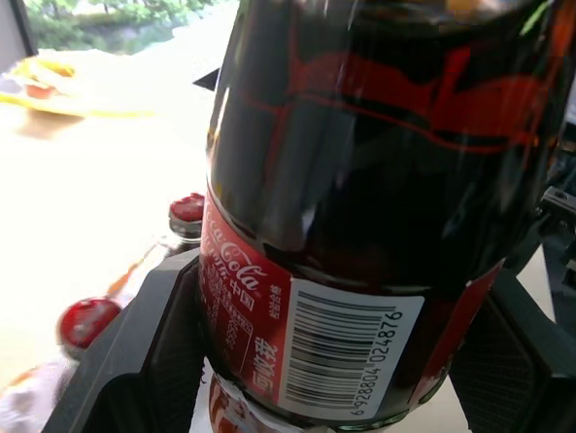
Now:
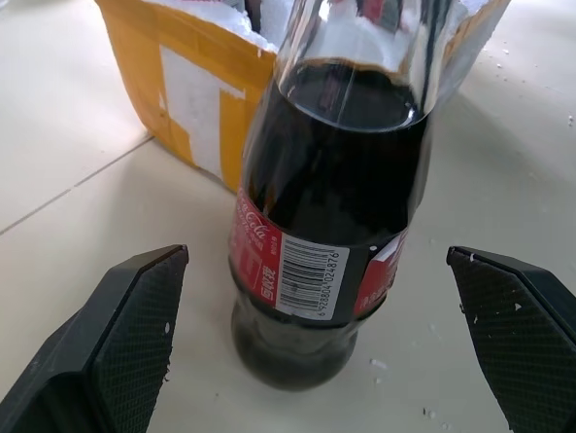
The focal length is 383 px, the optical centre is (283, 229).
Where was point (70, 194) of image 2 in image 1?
out of view
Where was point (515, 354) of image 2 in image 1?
on the gripper
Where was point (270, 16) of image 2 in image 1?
out of view
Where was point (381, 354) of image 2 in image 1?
out of view
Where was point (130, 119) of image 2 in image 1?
out of view
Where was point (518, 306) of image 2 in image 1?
on the gripper
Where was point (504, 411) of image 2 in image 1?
on the gripper
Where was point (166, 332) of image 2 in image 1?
on the gripper
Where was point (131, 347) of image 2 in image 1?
on the gripper
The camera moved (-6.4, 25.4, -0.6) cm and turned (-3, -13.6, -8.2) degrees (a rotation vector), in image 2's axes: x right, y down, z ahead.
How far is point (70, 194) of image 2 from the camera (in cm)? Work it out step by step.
In image 1: out of view, so can't triangulate
Depth by eye ≈ 22.2 cm
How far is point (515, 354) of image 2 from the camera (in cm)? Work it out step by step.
In image 1: it moves with the camera, so can't triangulate
Depth by eye ≈ 7.5 cm
